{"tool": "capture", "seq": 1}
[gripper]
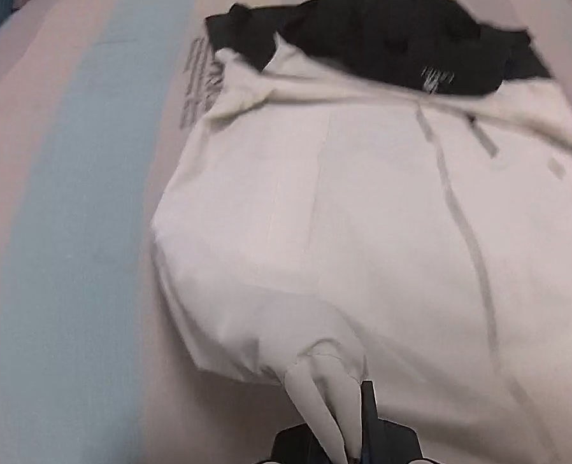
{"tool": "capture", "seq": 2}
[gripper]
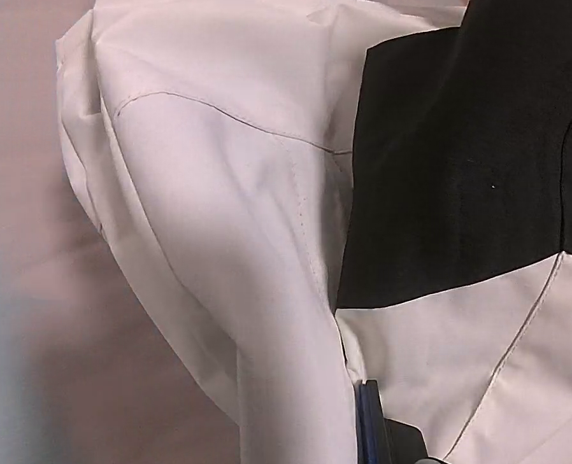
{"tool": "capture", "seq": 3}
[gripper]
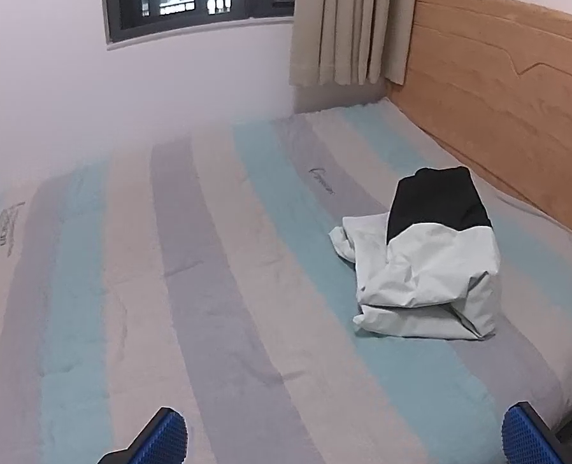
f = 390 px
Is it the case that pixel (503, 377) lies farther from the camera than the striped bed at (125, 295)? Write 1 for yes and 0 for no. 0
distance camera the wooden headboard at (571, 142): roughly 80.7 centimetres
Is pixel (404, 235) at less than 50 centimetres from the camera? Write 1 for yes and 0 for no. 0
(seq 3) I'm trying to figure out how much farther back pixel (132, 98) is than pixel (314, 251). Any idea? roughly 45.3 centimetres
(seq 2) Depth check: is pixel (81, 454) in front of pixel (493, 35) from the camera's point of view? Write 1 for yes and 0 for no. 0
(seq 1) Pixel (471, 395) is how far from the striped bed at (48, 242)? roughly 41.9 centimetres
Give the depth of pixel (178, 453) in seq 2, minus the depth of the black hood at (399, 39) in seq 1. -20.5 centimetres
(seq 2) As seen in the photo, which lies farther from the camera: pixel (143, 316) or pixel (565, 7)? pixel (143, 316)
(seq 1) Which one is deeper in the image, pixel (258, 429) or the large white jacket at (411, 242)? the large white jacket at (411, 242)
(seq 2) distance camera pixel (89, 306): roughly 27.3 centimetres
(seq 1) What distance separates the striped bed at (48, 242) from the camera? roughly 32.6 centimetres
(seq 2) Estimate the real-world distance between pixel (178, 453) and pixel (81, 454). roughly 7.8 centimetres
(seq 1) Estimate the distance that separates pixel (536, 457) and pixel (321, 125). roughly 43.7 centimetres
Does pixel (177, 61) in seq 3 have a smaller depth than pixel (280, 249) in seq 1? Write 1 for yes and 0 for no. 0
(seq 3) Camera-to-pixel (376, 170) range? roughly 119.7 centimetres
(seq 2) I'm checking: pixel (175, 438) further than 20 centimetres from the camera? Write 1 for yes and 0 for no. 1
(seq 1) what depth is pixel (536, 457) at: roughly 27.9 centimetres
